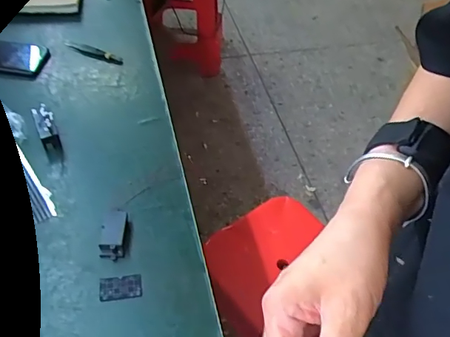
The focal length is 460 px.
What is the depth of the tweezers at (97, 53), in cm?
85.2
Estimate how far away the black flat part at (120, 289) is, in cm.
55.8
